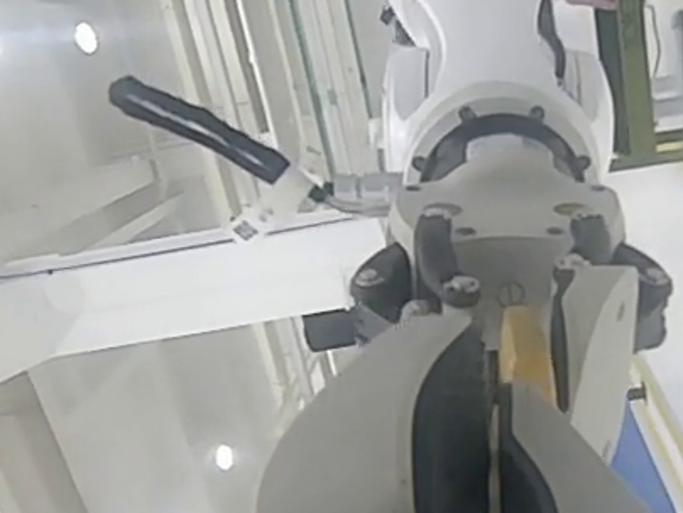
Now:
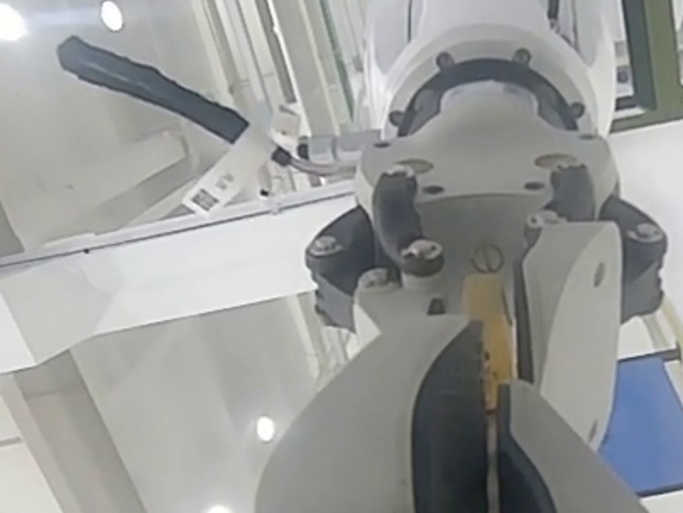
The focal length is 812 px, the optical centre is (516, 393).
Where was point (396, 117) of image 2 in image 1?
[419, 163]
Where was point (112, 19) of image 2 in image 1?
[86, 41]
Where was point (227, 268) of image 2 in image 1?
[193, 293]
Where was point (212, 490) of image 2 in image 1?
out of view
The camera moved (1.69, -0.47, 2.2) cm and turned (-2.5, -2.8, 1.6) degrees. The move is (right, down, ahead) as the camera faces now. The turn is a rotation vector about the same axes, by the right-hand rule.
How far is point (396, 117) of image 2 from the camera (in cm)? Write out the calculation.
Same point in image 1: (419, 163)
Lens distortion: small
With the camera's turn undone = (419, 163) rotated by (2.5, 2.8, -1.6) degrees = (451, 128)
Parallax in x = 451 − 396 = 55 px
Pixels from centre = 451 − 516 = -65 px
Depth = (focal length × move right − pixels from centre × move ahead) / parallax = (812 × 1.69 − (-65) × 2.2) / 55 = (1372.28 − (-143)) / 55 = 1515.28 / 55 = 27.6 cm
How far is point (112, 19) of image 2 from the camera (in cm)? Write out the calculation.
Same point in image 1: (86, 41)
Lens distortion: too large to triangulate
Estimated depth ≈ 444.8 cm
